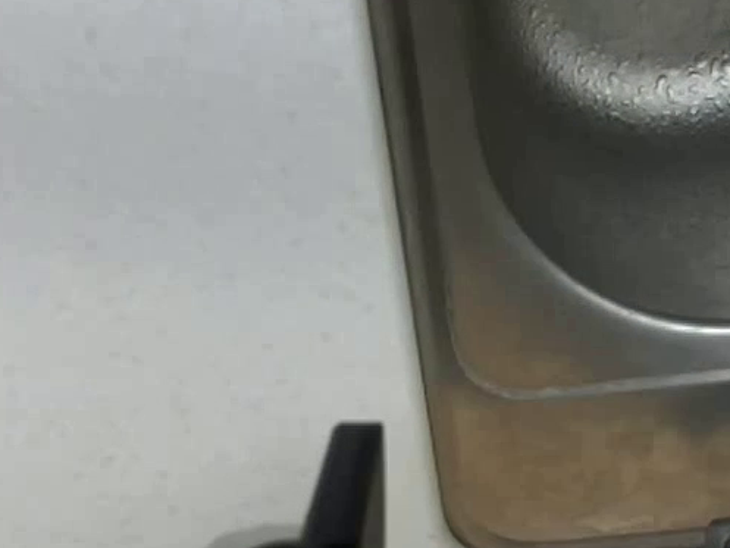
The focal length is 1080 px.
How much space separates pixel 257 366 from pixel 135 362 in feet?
0.135

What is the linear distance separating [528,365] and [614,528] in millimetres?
90

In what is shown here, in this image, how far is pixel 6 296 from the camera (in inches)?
14.40

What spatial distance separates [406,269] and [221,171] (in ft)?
0.223

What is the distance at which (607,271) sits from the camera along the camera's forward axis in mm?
405

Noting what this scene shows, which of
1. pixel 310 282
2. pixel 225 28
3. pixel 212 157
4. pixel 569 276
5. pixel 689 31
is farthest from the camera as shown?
pixel 689 31

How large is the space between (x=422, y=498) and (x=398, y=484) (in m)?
0.013

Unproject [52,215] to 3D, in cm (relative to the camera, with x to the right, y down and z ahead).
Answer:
(-9.6, -1.8, 34.9)

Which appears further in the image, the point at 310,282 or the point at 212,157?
the point at 310,282

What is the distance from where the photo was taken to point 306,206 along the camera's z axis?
343mm

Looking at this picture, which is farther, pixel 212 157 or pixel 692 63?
pixel 692 63

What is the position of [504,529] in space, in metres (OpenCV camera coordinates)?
(0.057, 0.105, 0.434)

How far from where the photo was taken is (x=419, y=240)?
358mm

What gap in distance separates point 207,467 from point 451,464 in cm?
9.2

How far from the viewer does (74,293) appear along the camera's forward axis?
36.4cm

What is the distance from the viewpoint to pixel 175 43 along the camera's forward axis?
317 millimetres

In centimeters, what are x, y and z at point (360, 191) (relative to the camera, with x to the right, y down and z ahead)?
(-0.1, -2.5, 34.0)

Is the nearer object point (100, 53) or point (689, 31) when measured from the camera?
point (100, 53)

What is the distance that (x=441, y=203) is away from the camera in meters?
0.359

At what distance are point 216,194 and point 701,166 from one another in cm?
25.4

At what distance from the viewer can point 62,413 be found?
39.2cm

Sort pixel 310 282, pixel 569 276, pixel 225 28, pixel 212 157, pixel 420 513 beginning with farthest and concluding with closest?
pixel 420 513 > pixel 569 276 > pixel 310 282 > pixel 212 157 > pixel 225 28

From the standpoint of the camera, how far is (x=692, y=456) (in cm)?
41.4
